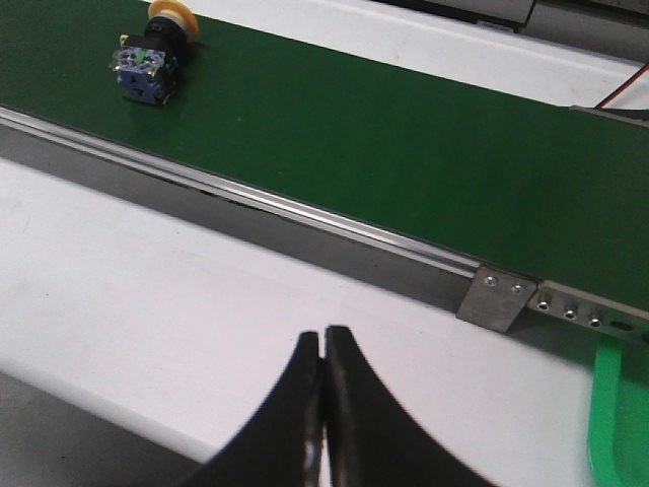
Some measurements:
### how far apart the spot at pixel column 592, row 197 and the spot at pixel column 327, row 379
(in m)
0.283 m

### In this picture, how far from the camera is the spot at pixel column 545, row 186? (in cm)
31.8 cm

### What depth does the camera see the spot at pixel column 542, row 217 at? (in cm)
30.4 cm

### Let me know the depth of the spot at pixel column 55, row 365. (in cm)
32.0 cm

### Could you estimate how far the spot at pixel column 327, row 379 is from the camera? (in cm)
9.0 cm

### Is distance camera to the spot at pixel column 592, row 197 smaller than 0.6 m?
yes

